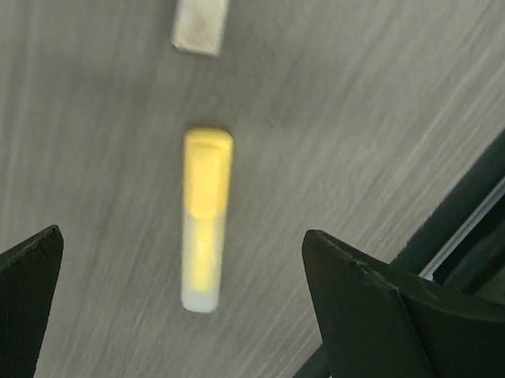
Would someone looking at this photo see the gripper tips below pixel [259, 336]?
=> No.
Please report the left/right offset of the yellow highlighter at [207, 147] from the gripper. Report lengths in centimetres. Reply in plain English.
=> Just about 1.0 centimeters to the right.
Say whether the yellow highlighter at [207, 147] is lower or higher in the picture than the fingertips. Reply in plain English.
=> In the picture, the yellow highlighter at [207, 147] appears higher than the fingertips.
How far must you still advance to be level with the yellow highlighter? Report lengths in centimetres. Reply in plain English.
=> Approximately 5.7 centimeters.
